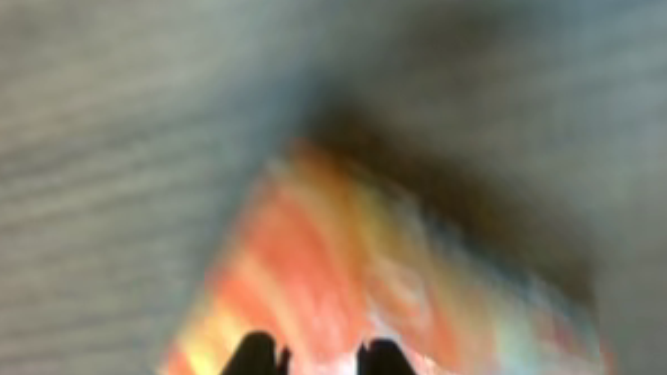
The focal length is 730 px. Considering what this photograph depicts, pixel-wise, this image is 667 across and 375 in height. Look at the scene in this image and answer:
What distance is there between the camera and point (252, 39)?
155 millimetres

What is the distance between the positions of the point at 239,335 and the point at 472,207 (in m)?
0.055

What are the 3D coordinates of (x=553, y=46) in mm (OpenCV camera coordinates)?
(45, -29, 146)

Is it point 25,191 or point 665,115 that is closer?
point 665,115

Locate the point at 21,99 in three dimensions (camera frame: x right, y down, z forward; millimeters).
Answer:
(-71, -20, 166)

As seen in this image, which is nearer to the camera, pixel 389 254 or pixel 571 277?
pixel 389 254

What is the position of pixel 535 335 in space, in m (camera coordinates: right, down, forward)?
(0.038, 0.027, 0.140)

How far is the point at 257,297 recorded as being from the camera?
0.142 m

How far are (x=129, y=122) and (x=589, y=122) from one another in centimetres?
10.0

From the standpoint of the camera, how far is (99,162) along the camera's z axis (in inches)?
6.57

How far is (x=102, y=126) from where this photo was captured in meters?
0.165

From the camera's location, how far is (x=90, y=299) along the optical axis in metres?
0.176

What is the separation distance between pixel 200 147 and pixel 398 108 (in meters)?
0.045

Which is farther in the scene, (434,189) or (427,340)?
(434,189)

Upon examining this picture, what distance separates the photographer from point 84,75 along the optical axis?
0.532ft

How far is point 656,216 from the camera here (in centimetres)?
15.2

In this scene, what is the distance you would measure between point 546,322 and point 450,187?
0.109ft

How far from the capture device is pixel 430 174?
0.156 meters

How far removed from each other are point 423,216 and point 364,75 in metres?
0.033

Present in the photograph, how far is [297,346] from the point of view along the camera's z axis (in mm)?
142
